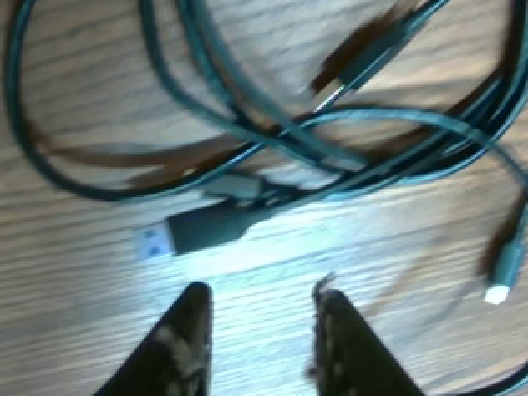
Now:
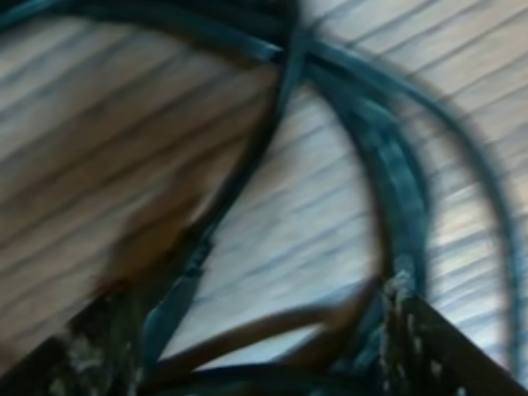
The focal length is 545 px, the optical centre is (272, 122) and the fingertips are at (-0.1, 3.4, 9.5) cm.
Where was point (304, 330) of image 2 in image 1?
[436, 98]
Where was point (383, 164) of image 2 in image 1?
out of view
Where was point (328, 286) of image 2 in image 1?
[459, 75]
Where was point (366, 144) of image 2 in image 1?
out of view
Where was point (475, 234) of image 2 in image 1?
out of view
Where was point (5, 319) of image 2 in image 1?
[268, 40]
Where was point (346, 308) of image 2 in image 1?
[465, 91]
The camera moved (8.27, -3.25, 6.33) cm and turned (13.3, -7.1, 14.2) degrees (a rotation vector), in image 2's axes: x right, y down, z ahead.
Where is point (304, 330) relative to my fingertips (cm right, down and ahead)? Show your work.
Match in image 1: (436, 98)
Lens distortion: small
Corrected for the turn = (436, 98) rotated by (-13.3, 7.1, -14.2) degrees = (519, 176)
Disparity in x = 519 - 304 = 215 px
Pixels from centre = 519 - 272 = 247 px
Depth = (focal length * move right - pixels from centre * move ahead) / disparity = (545 * 8.27 - 247 * 6.33) / 215 = (4507.15 - 1563.51) / 215 = 2943.64 / 215 = 13.7 cm
Right of the camera = (x - centre x) * depth / focal length = (304 - 272) * 13.7 / 545 = 0.8 cm
Down from the camera = (y - centre y) * depth / focal length = (330 - 122) * 13.7 / 545 = 5.2 cm
From the fingertips = (right, down, depth) - fingertips = (0.8, 5.2, 13.7) - (-0.1, 3.4, 9.5) = (0.9, 1.8, 4.2) cm
Between the fingers? no
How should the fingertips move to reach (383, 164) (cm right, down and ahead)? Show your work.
Match in image 1: out of view, so can't triangulate
Depth ≈ 13.1 cm
Right of the camera = (x - centre x) * depth / focal length = (383 - 272) * 13.1 / 545 = 2.7 cm
Down from the camera = (y - centre y) * depth / focal length = (164 - 122) * 13.1 / 545 = 1.0 cm
From the fingertips = (right, down, depth) - fingertips = (2.7, 1.0, 13.1) - (-0.1, 3.4, 9.5) = (2.8, -2.4, 3.6) cm
Between the fingers? no
